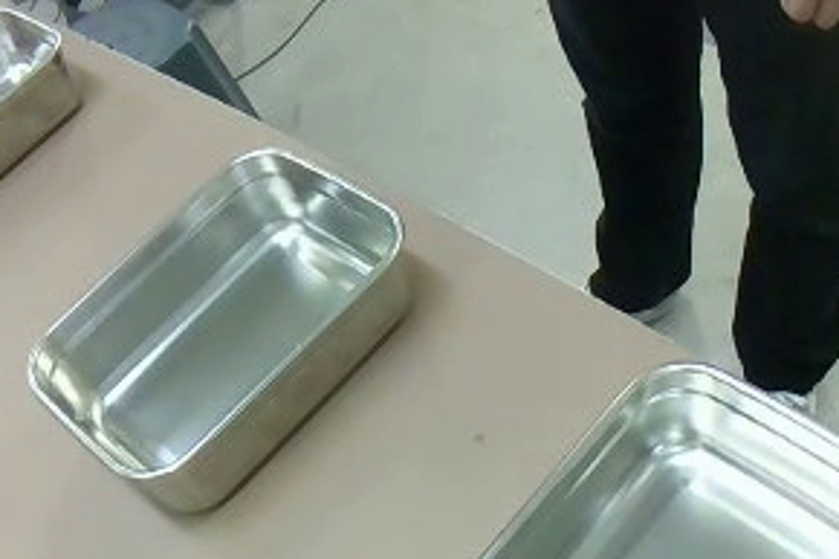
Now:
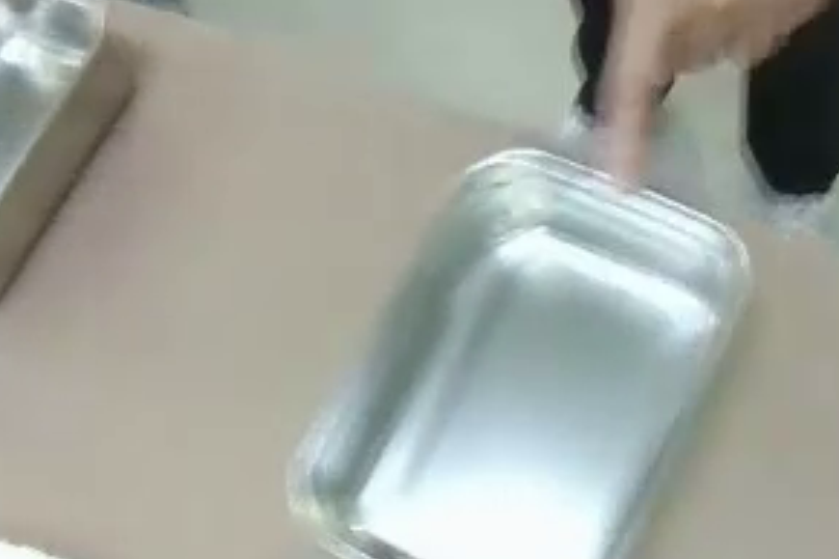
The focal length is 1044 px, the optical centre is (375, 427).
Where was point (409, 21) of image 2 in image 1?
[471, 188]
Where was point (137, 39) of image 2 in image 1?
[93, 73]
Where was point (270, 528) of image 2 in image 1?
[37, 410]
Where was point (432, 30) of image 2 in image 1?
[490, 199]
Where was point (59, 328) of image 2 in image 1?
out of view
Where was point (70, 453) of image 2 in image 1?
out of view
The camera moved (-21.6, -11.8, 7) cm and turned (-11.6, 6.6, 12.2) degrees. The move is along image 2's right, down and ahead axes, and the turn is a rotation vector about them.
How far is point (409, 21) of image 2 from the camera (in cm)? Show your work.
Same point in image 1: (471, 188)
Lens distortion: too large to triangulate
Estimated depth ≈ 161.9 cm
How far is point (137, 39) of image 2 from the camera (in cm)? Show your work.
Same point in image 1: (93, 73)
Lens distortion: too large to triangulate
Estimated depth ≈ 56.5 cm
